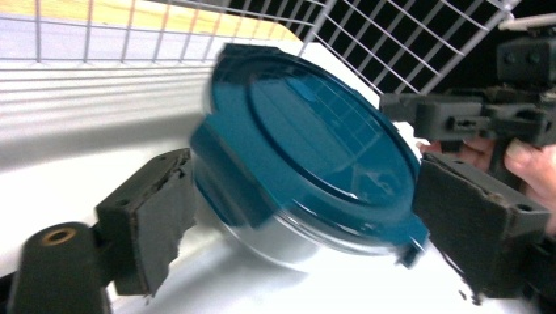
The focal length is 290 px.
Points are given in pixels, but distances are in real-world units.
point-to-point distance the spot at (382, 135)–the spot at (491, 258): 144 millimetres
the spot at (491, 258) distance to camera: 70 millimetres
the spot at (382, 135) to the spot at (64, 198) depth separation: 71 millimetres
